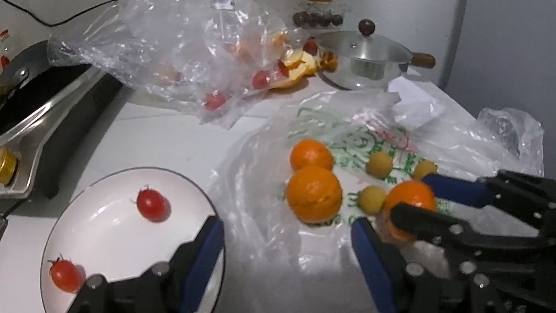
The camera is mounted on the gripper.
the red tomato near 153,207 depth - 17.5 centimetres
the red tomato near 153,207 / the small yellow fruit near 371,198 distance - 17.9 centimetres
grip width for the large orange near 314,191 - 4.1 centimetres
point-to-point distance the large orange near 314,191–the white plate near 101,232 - 19.6 centimetres
